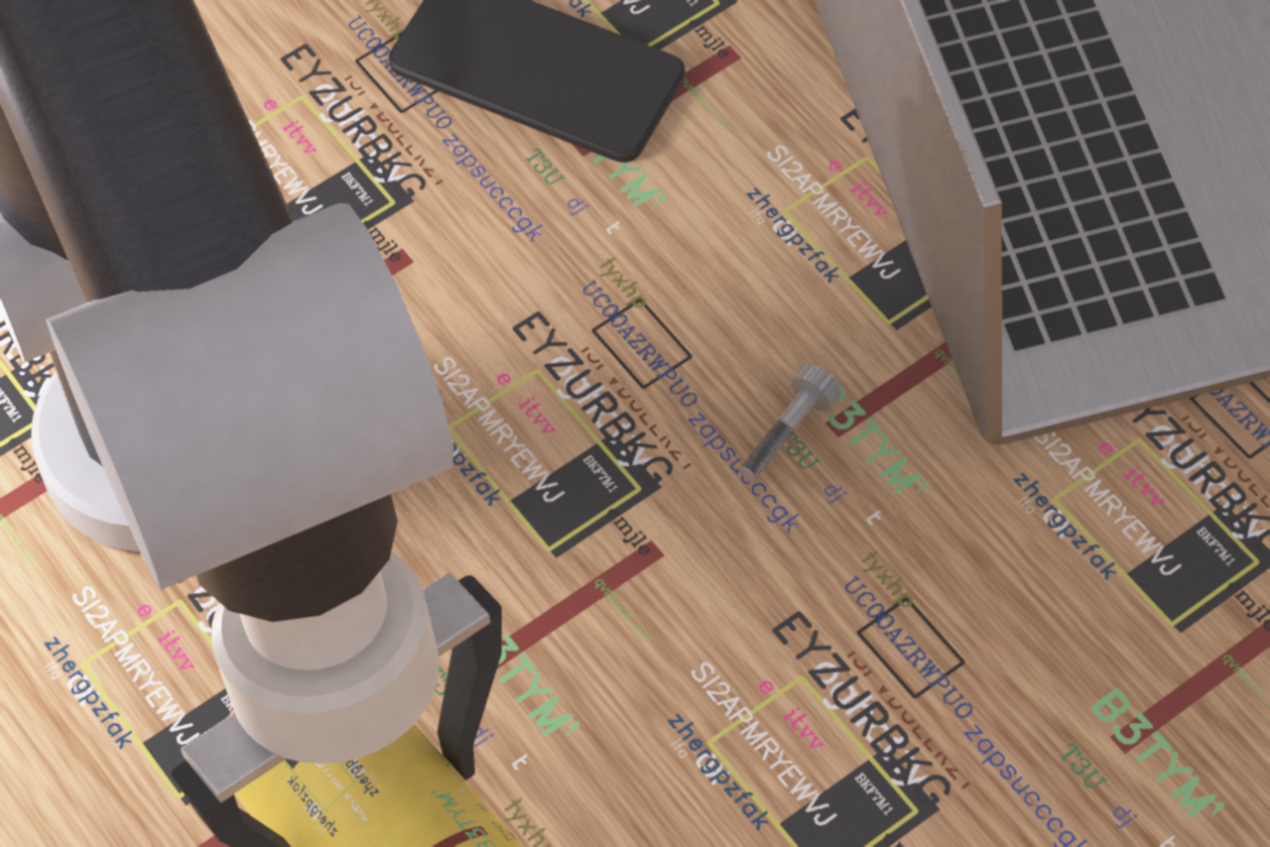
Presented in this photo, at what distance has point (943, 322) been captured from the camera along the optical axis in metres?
1.48

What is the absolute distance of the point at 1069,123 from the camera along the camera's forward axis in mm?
1545

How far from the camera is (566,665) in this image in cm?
141.1

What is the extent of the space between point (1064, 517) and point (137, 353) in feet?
2.32

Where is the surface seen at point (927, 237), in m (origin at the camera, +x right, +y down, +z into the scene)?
(0.142, -0.090, 1.451)

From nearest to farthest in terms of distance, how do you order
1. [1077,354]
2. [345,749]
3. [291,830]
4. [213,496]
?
[213,496]
[345,749]
[291,830]
[1077,354]

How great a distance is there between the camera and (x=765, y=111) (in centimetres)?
156.7

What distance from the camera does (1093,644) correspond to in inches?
55.58

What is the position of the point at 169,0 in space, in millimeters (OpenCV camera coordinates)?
(-138, -125, 882)

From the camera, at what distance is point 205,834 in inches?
53.98

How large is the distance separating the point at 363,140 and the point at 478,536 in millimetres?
243

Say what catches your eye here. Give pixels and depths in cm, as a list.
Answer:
- phone [542, 70]: 157.2 cm

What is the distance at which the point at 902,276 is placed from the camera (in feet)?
4.97

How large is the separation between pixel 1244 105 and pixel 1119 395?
0.19 meters

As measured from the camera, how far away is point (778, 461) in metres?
1.46

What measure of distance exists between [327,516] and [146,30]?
0.15m

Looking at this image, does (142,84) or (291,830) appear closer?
(142,84)

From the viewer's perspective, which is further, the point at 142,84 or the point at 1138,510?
the point at 1138,510
